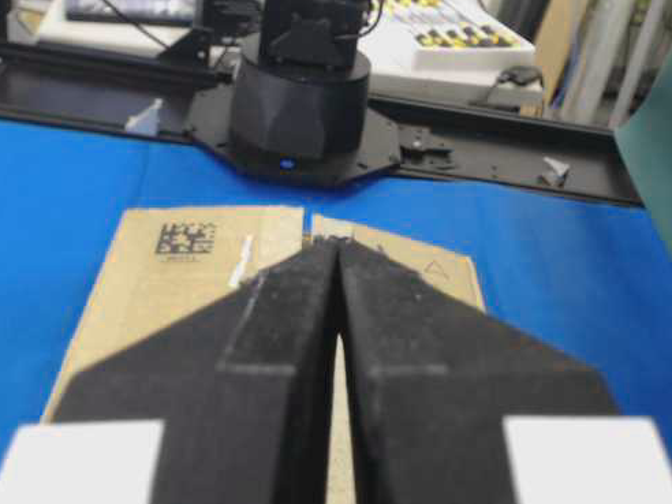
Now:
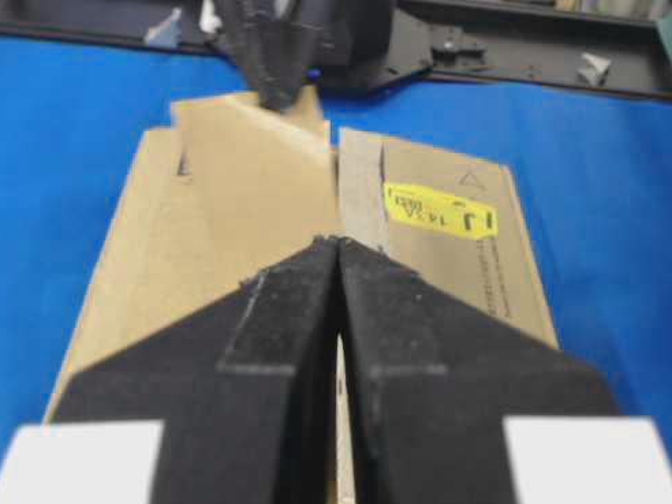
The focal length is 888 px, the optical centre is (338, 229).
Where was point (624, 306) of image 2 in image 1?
hidden
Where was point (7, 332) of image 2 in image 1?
out of view
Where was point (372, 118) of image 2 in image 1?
[342, 209]
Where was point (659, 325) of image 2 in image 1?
hidden
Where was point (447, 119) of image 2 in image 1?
[413, 213]
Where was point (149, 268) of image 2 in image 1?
[125, 340]
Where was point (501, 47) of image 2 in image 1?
[467, 148]
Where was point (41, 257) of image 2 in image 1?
[14, 331]
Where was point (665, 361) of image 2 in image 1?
hidden
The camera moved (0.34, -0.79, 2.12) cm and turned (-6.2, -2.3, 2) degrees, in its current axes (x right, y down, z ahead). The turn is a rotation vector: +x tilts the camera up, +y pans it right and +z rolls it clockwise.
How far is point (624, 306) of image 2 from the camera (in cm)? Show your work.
Match in image 1: hidden, so can't triangulate
Depth ~ 58.0 cm
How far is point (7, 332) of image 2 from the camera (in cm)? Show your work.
Match in image 1: out of view, so can't triangulate
Depth ~ 49.5 cm
